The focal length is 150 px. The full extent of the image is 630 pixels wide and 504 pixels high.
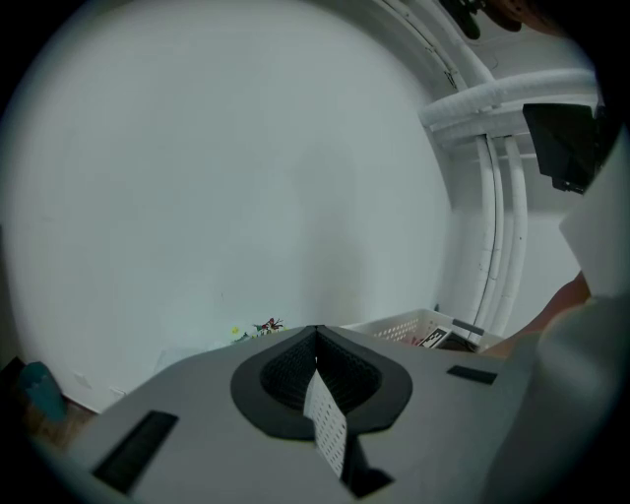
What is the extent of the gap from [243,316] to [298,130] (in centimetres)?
46.9

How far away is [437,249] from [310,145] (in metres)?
0.877

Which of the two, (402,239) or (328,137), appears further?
(402,239)

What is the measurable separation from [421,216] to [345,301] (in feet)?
1.789

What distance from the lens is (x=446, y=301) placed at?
96.2 cm

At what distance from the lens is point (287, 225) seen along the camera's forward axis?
0.333 meters

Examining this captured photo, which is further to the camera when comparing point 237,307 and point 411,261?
point 411,261

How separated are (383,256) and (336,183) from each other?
0.298 meters

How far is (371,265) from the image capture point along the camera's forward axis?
0.474 m

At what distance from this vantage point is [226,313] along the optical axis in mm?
290

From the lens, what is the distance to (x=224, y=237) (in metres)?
0.275

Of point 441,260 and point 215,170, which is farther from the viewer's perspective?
point 441,260

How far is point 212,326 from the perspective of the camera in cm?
27.6

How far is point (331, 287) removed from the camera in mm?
410

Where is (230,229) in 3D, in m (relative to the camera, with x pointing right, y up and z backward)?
(-0.172, 0.046, -0.279)

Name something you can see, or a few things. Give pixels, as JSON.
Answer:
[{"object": "basket", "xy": [403, 330]}]

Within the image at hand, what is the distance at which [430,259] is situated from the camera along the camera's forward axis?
2.299ft

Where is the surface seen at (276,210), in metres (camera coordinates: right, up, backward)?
(-0.086, 0.093, -0.316)
